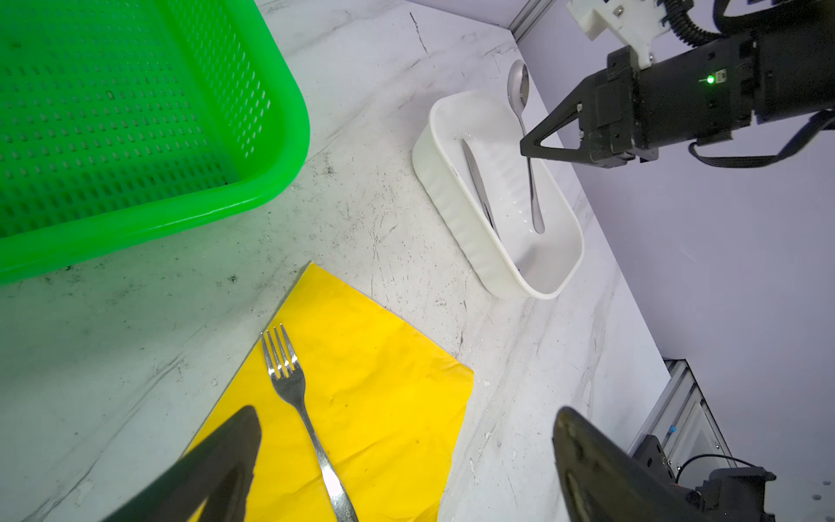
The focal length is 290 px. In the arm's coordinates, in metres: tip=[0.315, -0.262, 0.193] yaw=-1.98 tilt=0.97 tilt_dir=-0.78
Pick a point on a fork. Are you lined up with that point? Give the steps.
Fork: pixel (298, 407)
Spot straight below the gripper: (305, 409)
Gap right in the picture ≈ -0.005 m
Gap up in the picture ≈ 0.001 m
Picture right, in the arm's axes = (cos(yaw), sin(yaw)) = (cos(-1.98), sin(-1.98)) = (-0.398, -0.917)
Picture up, in the arm's axes = (-sin(yaw), cos(yaw)) = (0.917, -0.398)
Move = gap right × picture right + gap up × picture up = -0.005 × (-0.398, -0.917) + 0.001 × (0.917, -0.398) = (0.003, 0.004) m
Goal = tip + move = (0.315, -0.262) + (0.003, 0.004) = (0.318, -0.258) m
Length of the move = √(0.003² + 0.004²) = 0.005 m
Lined up (within 0.02 m)? 0.005 < 0.02, so yes
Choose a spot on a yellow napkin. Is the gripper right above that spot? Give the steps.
Yellow napkin: pixel (384, 384)
Spot straight below the gripper: (305, 409)
Gap right in the picture ≈ 0.066 m
Gap up in the picture ≈ 0.018 m
Picture right, in the arm's axes = (cos(yaw), sin(yaw)) = (cos(-1.98), sin(-1.98)) = (-0.398, -0.917)
Picture up, in the arm's axes = (-sin(yaw), cos(yaw)) = (0.917, -0.398)
Move = gap right × picture right + gap up × picture up = 0.066 × (-0.398, -0.917) + 0.018 × (0.917, -0.398) = (-0.010, -0.068) m
Goal = tip + move = (0.315, -0.262) + (-0.010, -0.068) = (0.305, -0.330) m
Length of the move = √((-0.010)² + (-0.068)²) = 0.069 m
Lined up (within 0.02 m)? 0.069 ≥ 0.02, so no
